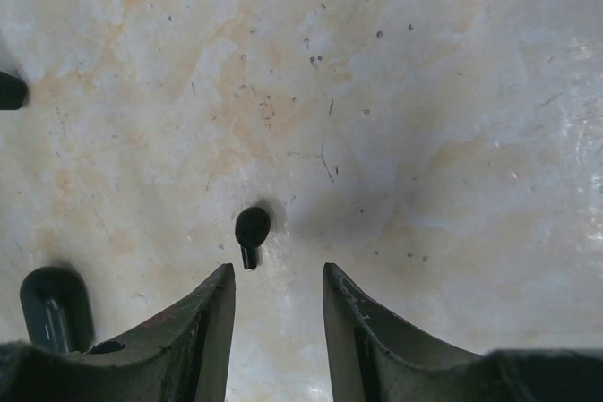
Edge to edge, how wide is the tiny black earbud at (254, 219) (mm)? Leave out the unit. 13
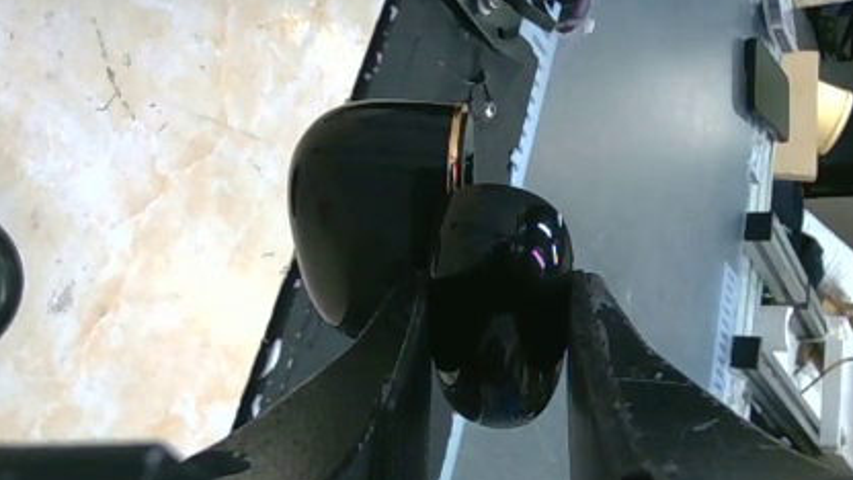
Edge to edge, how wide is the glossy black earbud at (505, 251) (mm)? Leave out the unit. 21
